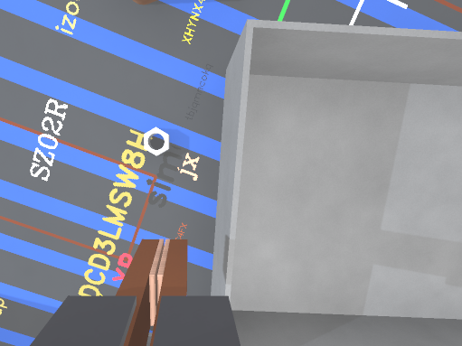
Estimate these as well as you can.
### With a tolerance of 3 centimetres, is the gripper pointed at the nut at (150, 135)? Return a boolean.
False

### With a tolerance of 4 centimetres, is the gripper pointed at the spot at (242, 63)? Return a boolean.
False

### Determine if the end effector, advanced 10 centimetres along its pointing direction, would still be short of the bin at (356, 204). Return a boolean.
False

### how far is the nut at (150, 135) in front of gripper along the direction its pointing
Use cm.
6.7 centimetres

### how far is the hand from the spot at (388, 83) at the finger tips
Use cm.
17.9 centimetres

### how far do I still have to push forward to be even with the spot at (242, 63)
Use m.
0.012 metres

